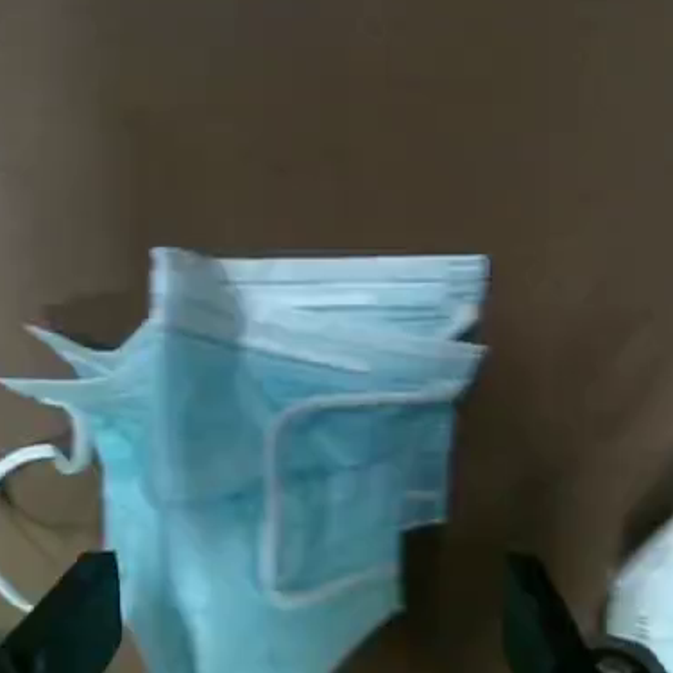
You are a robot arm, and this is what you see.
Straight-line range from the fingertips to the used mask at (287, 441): 34 millimeters.
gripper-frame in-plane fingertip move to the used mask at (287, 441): 9 millimeters to the left / 23 millimeters up.
